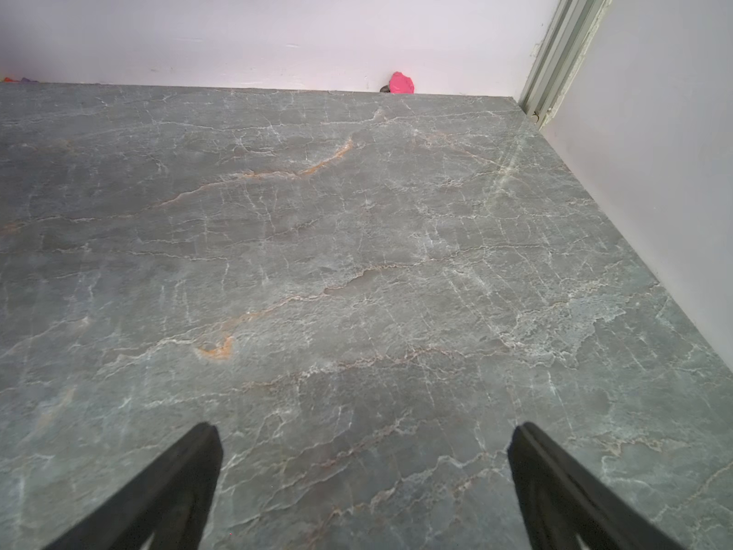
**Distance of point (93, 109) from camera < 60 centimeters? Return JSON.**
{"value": true}

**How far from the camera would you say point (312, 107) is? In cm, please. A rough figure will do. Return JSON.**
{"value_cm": 34}

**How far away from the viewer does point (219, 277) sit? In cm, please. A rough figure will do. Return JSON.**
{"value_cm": 20}

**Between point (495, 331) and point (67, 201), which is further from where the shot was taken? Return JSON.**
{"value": "point (67, 201)"}

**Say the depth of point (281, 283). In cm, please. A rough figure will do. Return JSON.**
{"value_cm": 20}

